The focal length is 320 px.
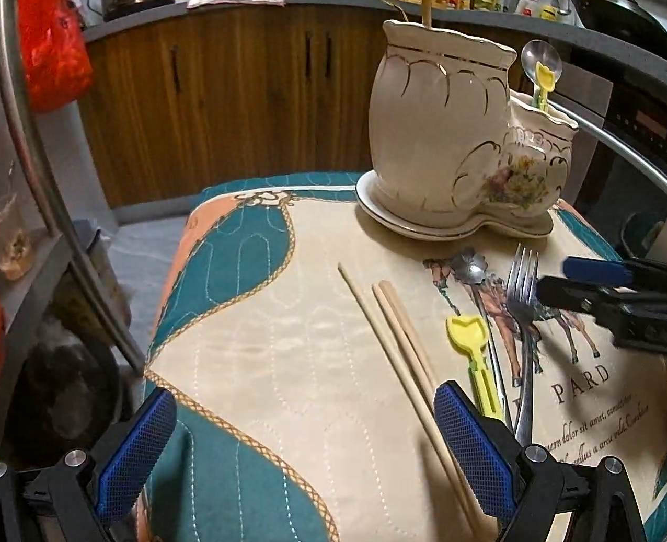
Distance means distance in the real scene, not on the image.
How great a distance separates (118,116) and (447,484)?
1175mm

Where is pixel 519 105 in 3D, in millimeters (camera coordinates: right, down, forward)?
(129, -115, 173)

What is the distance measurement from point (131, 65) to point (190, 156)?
39.4 cm

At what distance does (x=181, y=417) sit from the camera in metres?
0.122

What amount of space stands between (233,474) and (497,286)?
19.8cm

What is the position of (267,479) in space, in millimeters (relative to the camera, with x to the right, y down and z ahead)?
(-25, 84, 108)

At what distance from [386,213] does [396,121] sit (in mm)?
68

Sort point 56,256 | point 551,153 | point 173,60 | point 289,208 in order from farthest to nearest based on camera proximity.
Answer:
point 173,60
point 56,256
point 289,208
point 551,153

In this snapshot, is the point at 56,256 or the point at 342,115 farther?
the point at 342,115

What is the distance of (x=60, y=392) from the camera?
0.424 m

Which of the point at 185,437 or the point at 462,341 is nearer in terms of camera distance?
the point at 185,437

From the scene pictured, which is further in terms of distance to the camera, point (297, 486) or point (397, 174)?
point (397, 174)

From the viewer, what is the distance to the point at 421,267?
0.213 m

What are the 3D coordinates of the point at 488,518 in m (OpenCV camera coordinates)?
(0.071, 0.104, 0.097)

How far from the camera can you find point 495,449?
7.0cm

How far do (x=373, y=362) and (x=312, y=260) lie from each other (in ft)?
0.270

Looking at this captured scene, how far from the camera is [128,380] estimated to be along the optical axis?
510 mm

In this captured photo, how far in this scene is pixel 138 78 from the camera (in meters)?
0.731

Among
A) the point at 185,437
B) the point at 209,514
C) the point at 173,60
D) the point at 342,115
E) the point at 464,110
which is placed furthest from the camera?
the point at 342,115

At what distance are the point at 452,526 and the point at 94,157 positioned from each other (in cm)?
126.9

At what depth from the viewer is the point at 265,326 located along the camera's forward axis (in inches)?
6.56

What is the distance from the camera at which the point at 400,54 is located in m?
0.153

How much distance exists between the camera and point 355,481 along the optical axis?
0.111m
